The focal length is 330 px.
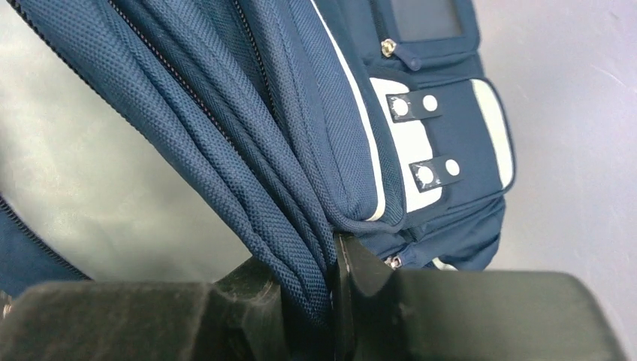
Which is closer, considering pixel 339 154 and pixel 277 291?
pixel 277 291

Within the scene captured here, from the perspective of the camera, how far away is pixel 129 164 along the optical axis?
15.8 centimetres

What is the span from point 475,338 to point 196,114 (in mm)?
77

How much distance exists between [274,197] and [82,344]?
0.217ft

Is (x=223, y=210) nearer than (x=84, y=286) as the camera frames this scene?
No

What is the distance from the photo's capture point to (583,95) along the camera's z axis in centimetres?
33.6

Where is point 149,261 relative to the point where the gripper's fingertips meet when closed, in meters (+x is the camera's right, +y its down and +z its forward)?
(-0.078, 0.021, 0.014)

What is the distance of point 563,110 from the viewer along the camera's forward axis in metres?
0.352

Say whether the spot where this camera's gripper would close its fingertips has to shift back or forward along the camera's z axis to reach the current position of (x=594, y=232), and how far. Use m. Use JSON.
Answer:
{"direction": "forward", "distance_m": 0.173}

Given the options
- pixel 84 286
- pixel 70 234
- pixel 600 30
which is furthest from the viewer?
pixel 600 30

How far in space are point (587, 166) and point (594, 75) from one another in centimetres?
9.3

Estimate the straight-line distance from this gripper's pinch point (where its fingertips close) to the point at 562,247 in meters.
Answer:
0.338

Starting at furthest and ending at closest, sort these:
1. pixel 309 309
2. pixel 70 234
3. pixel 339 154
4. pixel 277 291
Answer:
pixel 70 234, pixel 339 154, pixel 309 309, pixel 277 291

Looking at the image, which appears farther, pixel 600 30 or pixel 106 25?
pixel 600 30

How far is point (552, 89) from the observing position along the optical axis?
36.2cm

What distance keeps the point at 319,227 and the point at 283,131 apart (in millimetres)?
31

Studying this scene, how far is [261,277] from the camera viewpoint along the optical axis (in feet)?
0.267

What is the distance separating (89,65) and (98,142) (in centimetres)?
9.9

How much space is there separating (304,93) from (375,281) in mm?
62

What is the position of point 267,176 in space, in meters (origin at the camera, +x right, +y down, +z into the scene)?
(-0.015, -0.002, 0.092)

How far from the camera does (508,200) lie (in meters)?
0.399

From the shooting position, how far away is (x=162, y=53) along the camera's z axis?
3.29 inches

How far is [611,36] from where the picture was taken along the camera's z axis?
32.0cm

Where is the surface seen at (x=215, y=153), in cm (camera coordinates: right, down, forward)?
(-2.7, -0.8, 8.3)

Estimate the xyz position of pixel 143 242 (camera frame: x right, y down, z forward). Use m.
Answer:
(-0.087, 0.029, 0.161)

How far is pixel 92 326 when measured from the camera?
0.102ft

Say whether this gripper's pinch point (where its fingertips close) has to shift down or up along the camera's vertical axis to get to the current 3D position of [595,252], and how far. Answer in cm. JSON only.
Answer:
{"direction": "down", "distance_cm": 5.0}
